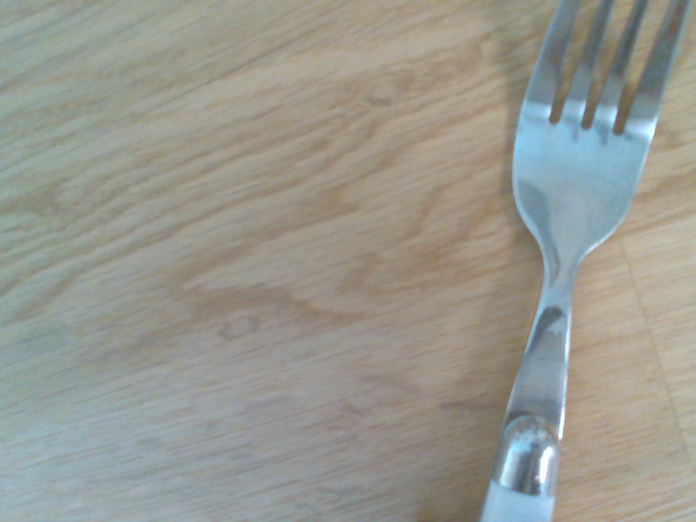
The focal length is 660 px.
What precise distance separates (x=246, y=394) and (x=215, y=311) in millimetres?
20

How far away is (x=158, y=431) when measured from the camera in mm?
149

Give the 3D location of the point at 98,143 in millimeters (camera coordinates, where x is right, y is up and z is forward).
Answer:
(-56, 25, 148)

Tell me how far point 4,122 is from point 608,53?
0.133 m

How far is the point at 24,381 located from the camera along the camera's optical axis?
150 mm

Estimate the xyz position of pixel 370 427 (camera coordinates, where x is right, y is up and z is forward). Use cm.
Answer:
(0.5, -3.9, 14.7)

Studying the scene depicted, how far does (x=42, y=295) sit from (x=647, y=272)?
0.133m

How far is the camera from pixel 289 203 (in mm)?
146

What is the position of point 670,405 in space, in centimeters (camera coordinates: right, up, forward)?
(6.9, -3.2, 14.3)

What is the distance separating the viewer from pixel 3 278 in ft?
0.490

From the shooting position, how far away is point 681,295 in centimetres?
14.3

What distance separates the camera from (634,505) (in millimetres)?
144

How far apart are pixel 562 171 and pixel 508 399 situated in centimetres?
5.1

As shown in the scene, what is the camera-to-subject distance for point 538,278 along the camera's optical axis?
0.144m

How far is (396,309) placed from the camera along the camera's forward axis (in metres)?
0.146

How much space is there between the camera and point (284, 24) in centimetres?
14.6

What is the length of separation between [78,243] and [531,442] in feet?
0.348
